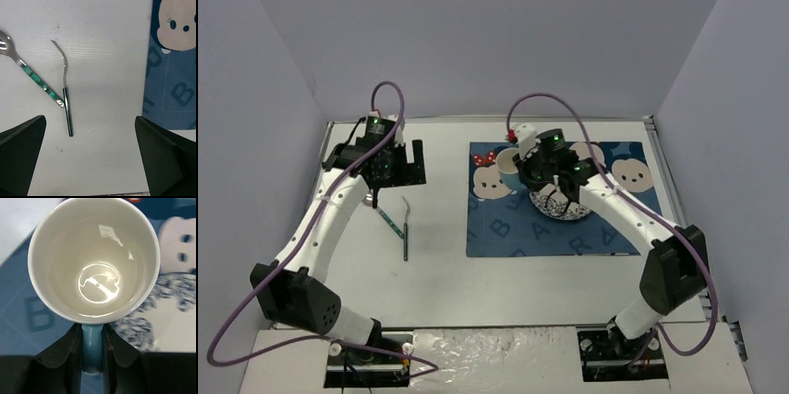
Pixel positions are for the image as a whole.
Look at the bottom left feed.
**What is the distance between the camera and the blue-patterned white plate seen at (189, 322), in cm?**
around 32 cm

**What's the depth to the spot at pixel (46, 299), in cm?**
around 11 cm

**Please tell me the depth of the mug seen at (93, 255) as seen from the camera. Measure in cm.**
around 16 cm

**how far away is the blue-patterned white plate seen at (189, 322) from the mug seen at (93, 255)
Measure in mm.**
around 242 mm

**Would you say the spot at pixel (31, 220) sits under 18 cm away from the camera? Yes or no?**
no

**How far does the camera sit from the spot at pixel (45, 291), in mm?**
around 118 mm

